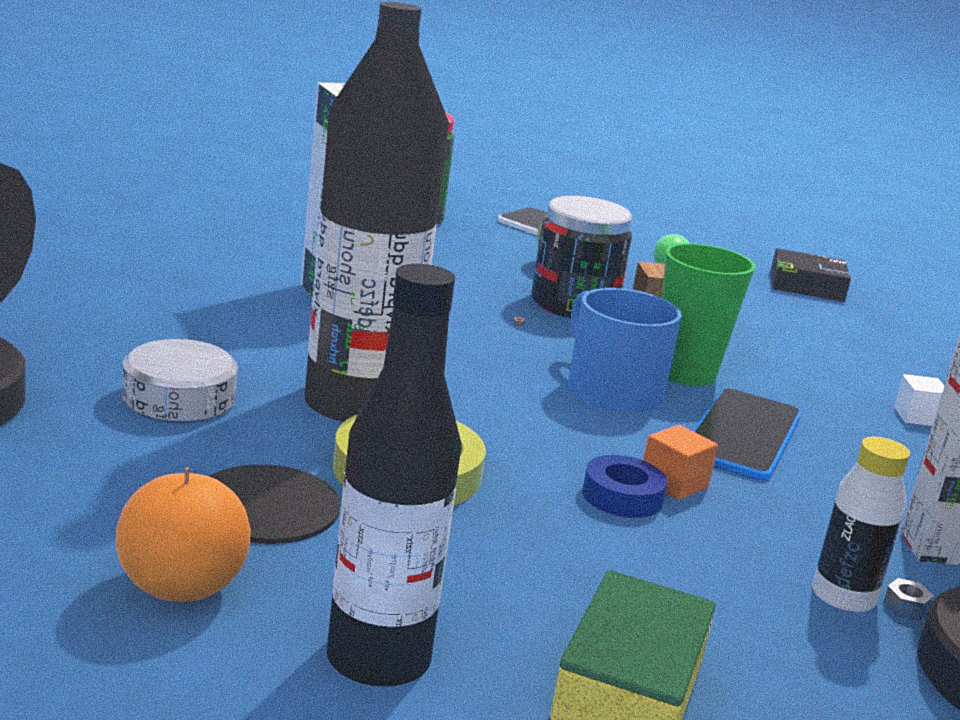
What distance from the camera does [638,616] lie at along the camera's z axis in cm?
73.6

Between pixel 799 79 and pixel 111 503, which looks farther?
pixel 799 79

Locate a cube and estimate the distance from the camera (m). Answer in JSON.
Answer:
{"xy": [918, 399], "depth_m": 1.137}

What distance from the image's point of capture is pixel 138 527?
0.727m

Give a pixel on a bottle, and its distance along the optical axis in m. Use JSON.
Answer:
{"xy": [373, 209], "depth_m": 0.934}

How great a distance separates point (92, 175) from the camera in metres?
1.494

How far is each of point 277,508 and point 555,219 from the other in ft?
1.634

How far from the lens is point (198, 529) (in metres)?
0.726

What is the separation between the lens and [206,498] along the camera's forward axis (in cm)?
73.8

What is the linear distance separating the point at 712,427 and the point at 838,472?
105mm

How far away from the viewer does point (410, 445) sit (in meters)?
0.658

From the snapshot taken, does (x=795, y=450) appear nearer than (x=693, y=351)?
Yes

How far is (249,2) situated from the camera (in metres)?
2.750

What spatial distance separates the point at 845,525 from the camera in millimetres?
832

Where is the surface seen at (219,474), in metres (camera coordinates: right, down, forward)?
(-0.180, 0.079, 0.894)

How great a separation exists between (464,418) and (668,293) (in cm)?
23.0

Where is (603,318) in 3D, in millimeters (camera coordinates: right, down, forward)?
(101, -34, 1065)

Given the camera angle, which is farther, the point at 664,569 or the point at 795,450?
the point at 795,450

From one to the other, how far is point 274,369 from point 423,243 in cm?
19.3
